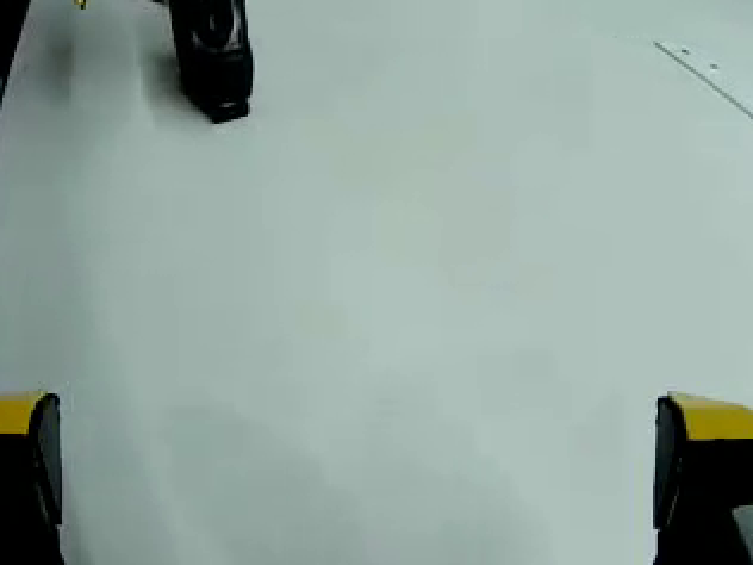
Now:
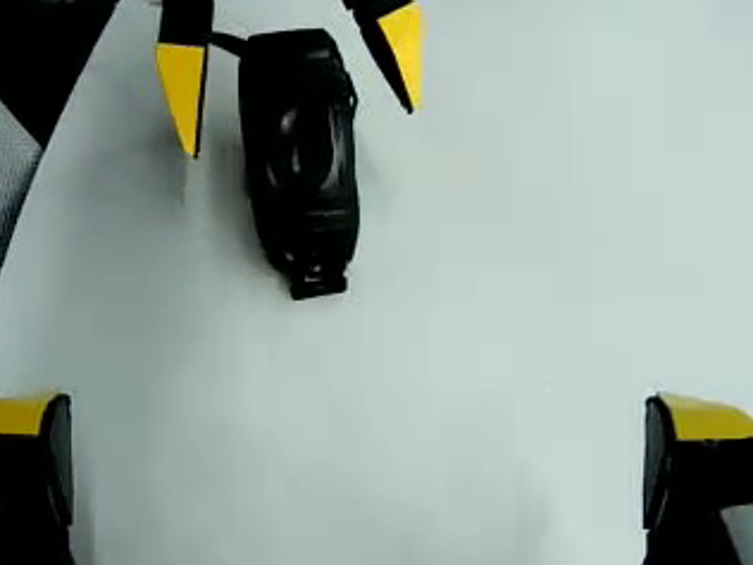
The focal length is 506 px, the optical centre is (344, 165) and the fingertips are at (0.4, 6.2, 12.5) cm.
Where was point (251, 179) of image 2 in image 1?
[179, 50]
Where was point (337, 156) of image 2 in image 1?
[236, 23]
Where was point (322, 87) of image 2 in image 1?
out of view
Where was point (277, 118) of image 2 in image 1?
out of view
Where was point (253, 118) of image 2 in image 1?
[180, 5]
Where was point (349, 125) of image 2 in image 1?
[242, 3]
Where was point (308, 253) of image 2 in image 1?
[223, 98]
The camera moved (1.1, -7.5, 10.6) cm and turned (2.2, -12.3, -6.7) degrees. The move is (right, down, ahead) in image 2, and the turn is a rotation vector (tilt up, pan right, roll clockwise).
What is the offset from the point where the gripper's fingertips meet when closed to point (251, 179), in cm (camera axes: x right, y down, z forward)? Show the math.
Same point in image 1: (179, 50)
Lens distortion: too large to triangulate
Depth by eye ~ 21.4 cm
Right of the camera = (x - centre x) * depth / focal length = (251 - 344) * 21.4 / 506 = -3.9 cm
Down from the camera = (y - centre y) * depth / focal length = (179 - 165) * 21.4 / 506 = 0.6 cm
Offset = (right, down, depth) - fingertips = (-3.9, 0.6, 21.4) - (0.4, 6.2, 12.5) = (-4.3, -5.6, 8.9) cm
Would the fingertips close on that exact spot? no
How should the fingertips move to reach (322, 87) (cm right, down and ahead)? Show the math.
Same point in image 1: out of view, so can't triangulate
Depth by eye ~ 19.3 cm
Right of the camera = (x - centre x) * depth / focal length = (322 - 344) * 19.3 / 506 = -0.8 cm
Down from the camera = (y - centre y) * depth / focal length = (87 - 165) * 19.3 / 506 = -3.0 cm
Offset = (right, down, depth) - fingertips = (-0.8, -3.0, 19.3) - (0.4, 6.2, 12.5) = (-1.2, -9.2, 6.8) cm
Would the fingertips close on that exact spot? no
